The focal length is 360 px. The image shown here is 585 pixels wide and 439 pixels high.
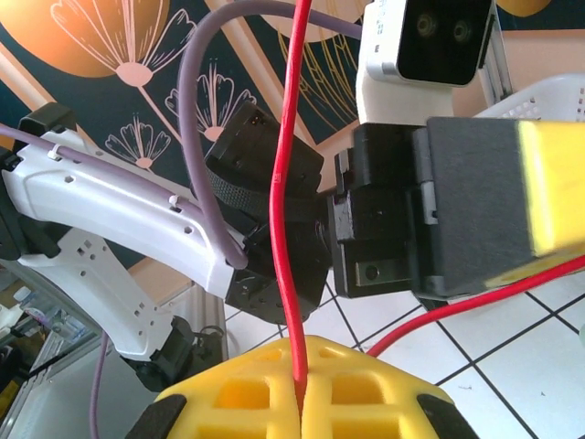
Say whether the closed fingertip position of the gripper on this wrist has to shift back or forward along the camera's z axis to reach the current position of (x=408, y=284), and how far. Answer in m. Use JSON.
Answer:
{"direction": "forward", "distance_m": 0.052}

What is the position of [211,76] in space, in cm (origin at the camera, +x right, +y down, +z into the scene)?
(-14.6, -26.5, 65.0)

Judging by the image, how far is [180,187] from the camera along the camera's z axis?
290 mm

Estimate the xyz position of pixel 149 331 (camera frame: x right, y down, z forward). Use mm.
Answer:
(-176, 133, 443)

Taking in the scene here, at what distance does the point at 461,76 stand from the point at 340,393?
0.472 feet

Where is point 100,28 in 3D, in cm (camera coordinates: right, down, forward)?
(-31.2, -31.5, 58.0)

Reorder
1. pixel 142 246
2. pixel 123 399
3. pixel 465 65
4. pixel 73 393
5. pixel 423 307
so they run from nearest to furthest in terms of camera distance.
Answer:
pixel 465 65, pixel 142 246, pixel 423 307, pixel 123 399, pixel 73 393

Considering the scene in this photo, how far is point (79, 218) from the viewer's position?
0.270 m

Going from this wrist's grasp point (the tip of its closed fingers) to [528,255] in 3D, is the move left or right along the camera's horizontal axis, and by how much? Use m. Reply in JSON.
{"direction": "right", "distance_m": 0.057}

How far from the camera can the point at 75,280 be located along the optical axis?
1.184 ft

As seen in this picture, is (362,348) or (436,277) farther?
(362,348)

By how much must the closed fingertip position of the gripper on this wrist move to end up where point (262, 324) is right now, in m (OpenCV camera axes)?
(-0.051, 0.133, 0.508)

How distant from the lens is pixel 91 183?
259 millimetres

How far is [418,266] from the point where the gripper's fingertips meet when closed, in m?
0.064

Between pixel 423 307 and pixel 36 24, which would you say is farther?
pixel 36 24

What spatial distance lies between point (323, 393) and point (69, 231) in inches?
13.84

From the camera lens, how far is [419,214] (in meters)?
0.135

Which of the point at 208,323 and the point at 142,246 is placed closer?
the point at 142,246

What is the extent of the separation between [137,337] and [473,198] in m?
0.428

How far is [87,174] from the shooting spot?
260 mm

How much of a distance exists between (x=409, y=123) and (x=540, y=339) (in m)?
0.333

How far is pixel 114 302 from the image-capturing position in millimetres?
400

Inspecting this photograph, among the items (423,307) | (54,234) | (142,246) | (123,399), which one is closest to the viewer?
(142,246)

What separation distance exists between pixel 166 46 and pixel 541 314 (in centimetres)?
66.7

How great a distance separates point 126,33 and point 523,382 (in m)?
0.726

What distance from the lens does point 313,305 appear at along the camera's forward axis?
9.55 inches

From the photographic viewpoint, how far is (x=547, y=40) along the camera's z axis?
613 millimetres
